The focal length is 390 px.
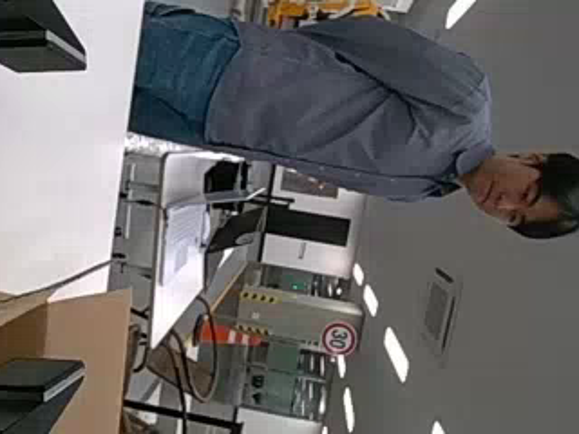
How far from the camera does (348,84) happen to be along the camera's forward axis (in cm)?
77.6

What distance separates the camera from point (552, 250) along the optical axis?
2.580 metres

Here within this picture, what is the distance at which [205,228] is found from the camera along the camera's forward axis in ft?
5.002

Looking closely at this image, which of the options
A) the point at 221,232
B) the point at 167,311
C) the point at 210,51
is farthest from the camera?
the point at 221,232

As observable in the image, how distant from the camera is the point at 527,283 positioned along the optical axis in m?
2.781

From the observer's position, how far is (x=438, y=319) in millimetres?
4231

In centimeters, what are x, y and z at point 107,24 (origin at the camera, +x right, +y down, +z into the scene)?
(-23.4, -24.8, 49.0)

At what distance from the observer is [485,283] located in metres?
3.364

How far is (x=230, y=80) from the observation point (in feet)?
2.581

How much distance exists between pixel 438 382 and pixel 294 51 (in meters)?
4.014

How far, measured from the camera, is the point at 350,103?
2.580 ft

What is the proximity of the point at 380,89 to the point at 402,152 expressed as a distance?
0.454 ft

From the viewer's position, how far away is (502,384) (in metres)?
2.894

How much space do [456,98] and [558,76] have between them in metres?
2.763

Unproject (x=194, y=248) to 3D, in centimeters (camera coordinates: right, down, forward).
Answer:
(-35.1, 11.7, 143.5)

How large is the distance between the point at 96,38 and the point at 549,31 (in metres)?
3.636

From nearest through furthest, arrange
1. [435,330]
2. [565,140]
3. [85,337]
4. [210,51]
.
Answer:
[85,337] → [210,51] → [565,140] → [435,330]

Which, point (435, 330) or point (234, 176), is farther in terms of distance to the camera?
point (435, 330)

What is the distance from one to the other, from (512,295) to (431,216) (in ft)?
7.011

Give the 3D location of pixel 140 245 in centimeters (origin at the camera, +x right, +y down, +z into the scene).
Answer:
(-103.3, 19.4, 267.0)

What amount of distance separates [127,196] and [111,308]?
2.018 metres

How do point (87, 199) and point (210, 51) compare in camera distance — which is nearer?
point (87, 199)

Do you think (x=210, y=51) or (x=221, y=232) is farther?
(x=221, y=232)
